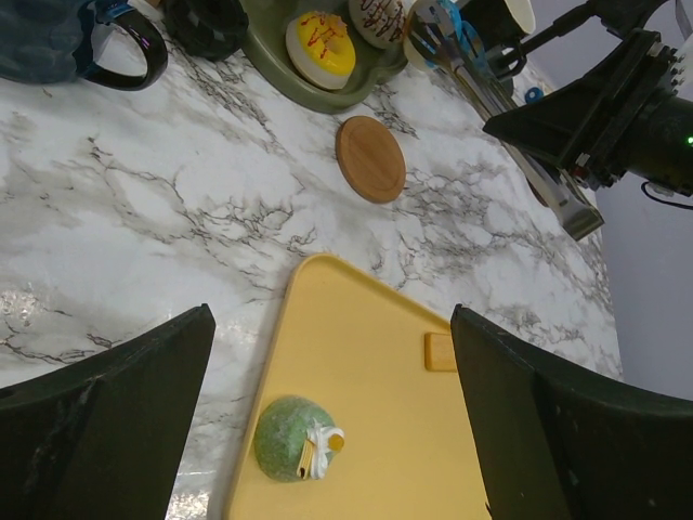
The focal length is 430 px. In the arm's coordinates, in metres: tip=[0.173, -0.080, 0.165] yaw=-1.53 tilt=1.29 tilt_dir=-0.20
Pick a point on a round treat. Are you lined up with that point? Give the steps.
Round treat: pixel (285, 423)
Spot straight below the gripper: (177, 356)
Gap right in the picture ≈ 0.065 m
Gap up in the picture ≈ -0.039 m
Picture right, in the arm's axes = (cos(yaw), sin(yaw)) = (cos(-1.53), sin(-1.53)) = (0.041, -0.999)
Picture up, in the arm's axes = (-sin(yaw), cos(yaw)) = (0.999, 0.041)
Move = gap right * picture right + gap up * picture up = 0.065 * (0.041, -0.999) + (-0.039) * (0.999, 0.041) = (-0.036, -0.067) m
Goal = tip + move = (0.173, -0.080) + (-0.036, -0.067) = (0.137, -0.147) m
Distance to move = sqrt((-0.036)^2 + (-0.067)^2) = 0.076 m
Lined up (within 0.02 m)? 0.076 >= 0.02, so no
